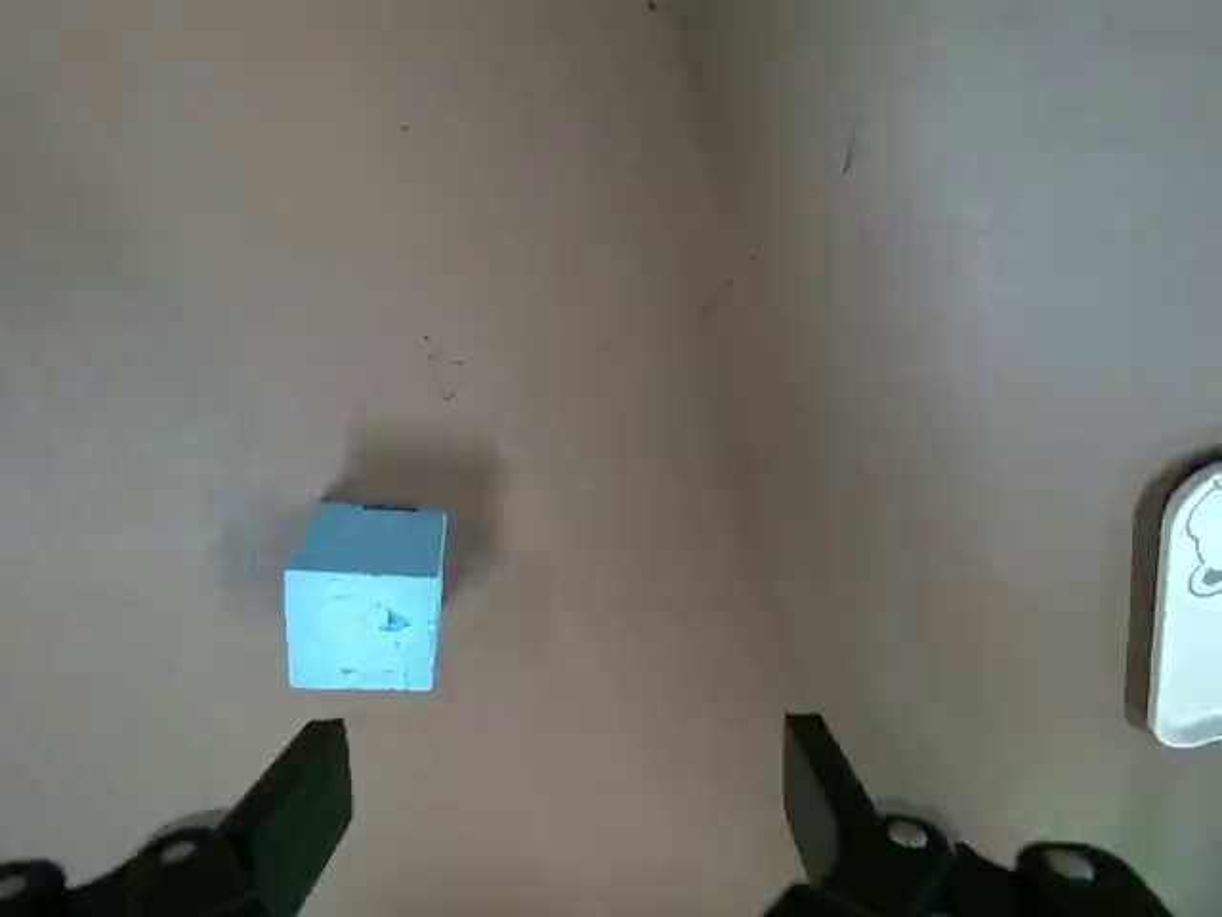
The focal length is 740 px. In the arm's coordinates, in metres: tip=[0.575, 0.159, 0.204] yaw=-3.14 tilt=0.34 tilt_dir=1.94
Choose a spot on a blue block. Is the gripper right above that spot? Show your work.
Blue block: pixel (369, 597)
Spot straight below the gripper: (540, 399)
Offset right in the image ≈ -0.077 m
Offset up in the image ≈ -0.065 m
Image right, in the arm's axes = (cos(yaw), sin(yaw)) = (cos(-3.14), sin(-3.14)) = (-1.000, -0.002)
Image up, in the arm's axes = (-sin(yaw), cos(yaw)) = (0.002, -1.000)
Move = offset right * image right + offset up * image up = -0.077 * (-1.000, -0.002) + (-0.065) * (0.002, -1.000) = (0.077, 0.065) m
New position = tip + move = (0.575, 0.159) + (0.077, 0.065) = (0.652, 0.224) m
Length of the move = sqrt(0.077^2 + 0.065^2) = 0.101 m
Lined up (within 0.02 m)? 0.101 >= 0.02, so no
